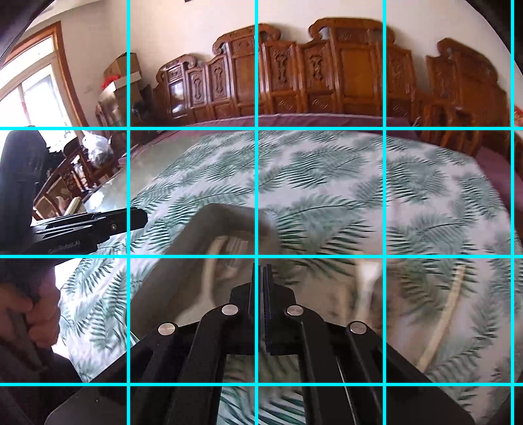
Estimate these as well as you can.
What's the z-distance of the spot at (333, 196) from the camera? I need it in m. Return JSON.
{"answer_m": 0.331}

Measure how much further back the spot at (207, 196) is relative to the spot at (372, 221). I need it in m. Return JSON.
{"answer_m": 0.132}

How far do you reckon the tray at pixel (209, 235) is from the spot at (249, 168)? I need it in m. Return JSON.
{"answer_m": 0.215}

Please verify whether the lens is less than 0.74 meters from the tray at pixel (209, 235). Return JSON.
{"answer": true}

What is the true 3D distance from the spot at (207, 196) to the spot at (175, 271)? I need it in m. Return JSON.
{"answer_m": 0.194}

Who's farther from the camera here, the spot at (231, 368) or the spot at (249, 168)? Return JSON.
{"answer": "spot at (249, 168)"}

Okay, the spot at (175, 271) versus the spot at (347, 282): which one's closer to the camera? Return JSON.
{"answer": "spot at (347, 282)"}

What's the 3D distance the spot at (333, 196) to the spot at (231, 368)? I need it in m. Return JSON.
{"answer_m": 0.301}

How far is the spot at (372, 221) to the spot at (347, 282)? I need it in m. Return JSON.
{"answer_m": 0.114}

